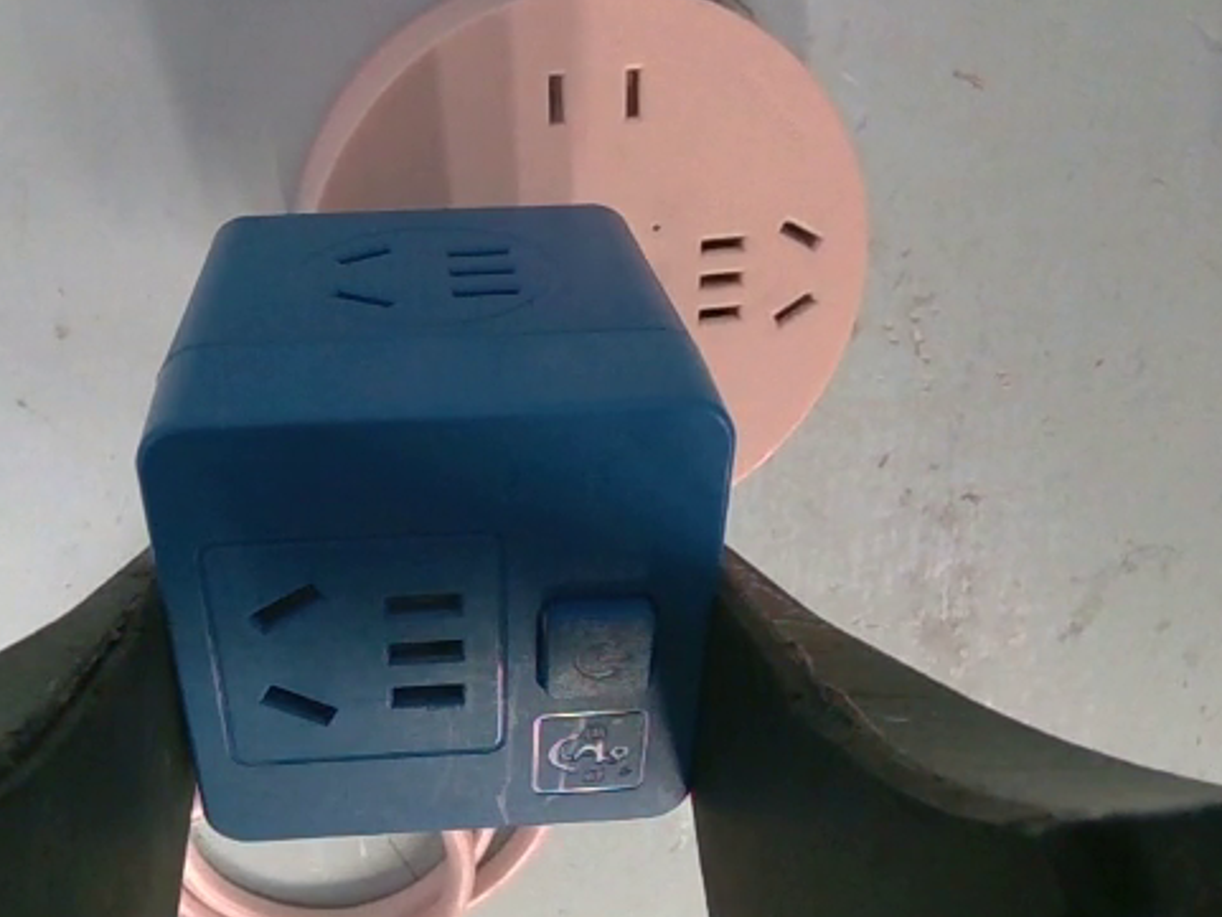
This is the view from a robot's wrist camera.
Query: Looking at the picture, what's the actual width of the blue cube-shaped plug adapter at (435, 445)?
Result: 2.3 inches
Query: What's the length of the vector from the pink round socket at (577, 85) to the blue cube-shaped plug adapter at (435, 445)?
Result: 3.6 inches
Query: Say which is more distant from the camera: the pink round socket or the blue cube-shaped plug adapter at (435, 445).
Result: the pink round socket
